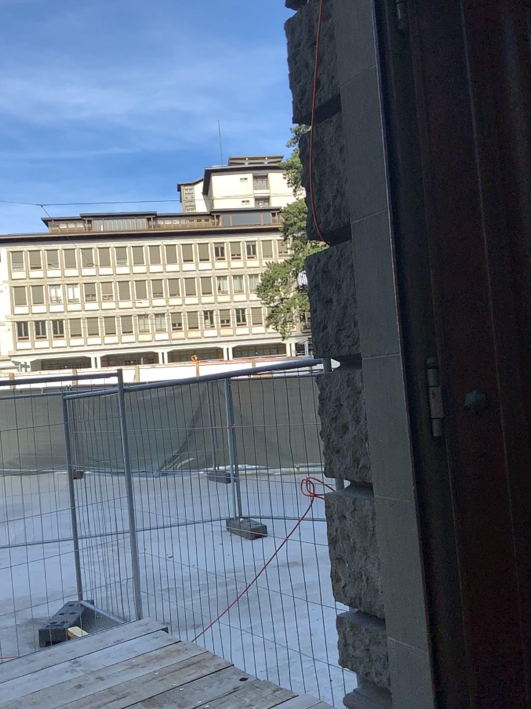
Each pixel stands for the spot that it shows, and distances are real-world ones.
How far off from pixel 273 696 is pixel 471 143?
2841 millimetres

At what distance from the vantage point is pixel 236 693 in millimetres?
3439

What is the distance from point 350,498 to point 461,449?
0.84 meters

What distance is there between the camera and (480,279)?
1835 millimetres

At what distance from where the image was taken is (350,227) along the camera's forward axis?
246 cm

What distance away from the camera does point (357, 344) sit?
97.0 inches

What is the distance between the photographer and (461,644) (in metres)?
1.87

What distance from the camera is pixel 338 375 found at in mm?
2546

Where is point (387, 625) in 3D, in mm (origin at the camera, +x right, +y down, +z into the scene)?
(460, 1018, 2463)

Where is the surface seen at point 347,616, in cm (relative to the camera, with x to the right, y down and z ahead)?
(34, 107, 268)

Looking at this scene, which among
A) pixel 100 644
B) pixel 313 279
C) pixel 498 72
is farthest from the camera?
pixel 100 644

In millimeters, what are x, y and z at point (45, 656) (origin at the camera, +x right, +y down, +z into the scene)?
(-1377, 1887, 4097)

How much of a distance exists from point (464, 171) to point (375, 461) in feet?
3.56

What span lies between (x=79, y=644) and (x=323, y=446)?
103 inches

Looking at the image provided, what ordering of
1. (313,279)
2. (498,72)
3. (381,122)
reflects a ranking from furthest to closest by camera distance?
(313,279), (381,122), (498,72)

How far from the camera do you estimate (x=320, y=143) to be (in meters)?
2.68

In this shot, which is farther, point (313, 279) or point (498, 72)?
point (313, 279)

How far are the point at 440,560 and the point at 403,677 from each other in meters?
0.71

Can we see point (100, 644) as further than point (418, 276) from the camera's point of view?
Yes

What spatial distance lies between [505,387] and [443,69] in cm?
93

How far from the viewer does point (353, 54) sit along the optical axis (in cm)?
227

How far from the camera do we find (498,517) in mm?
1806

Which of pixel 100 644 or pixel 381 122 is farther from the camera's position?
pixel 100 644
